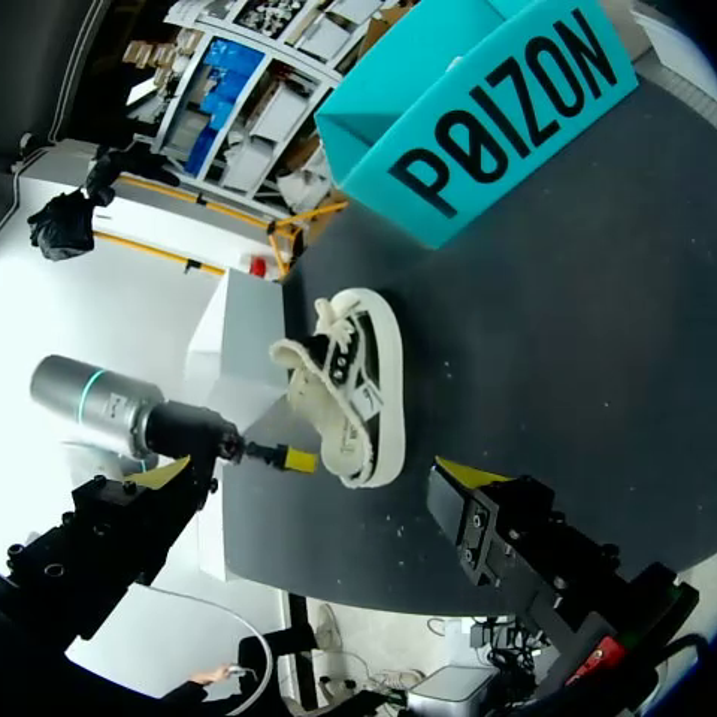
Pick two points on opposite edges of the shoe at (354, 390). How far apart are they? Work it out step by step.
True size ≈ 13.4 cm
Edges: (297, 412), (402, 373)
Apparent size = √((402 − 297)² + (412 − 373)²) = 112 px
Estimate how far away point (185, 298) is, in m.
1.97
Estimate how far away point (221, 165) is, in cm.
220.1
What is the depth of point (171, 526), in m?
0.09
